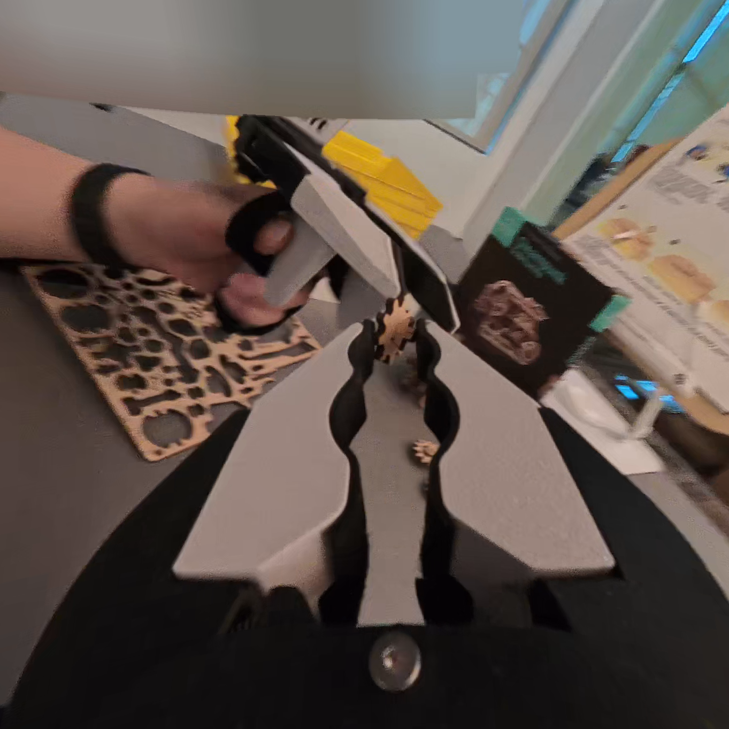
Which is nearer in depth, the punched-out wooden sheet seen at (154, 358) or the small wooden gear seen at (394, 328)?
small wooden gear

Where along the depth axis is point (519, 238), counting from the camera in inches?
19.7

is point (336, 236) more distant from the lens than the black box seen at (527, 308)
No.

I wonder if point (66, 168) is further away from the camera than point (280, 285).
Yes.

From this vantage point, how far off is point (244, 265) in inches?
9.4

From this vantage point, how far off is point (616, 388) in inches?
111.2

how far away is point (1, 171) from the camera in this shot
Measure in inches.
10.7

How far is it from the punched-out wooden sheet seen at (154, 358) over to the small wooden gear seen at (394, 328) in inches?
9.0

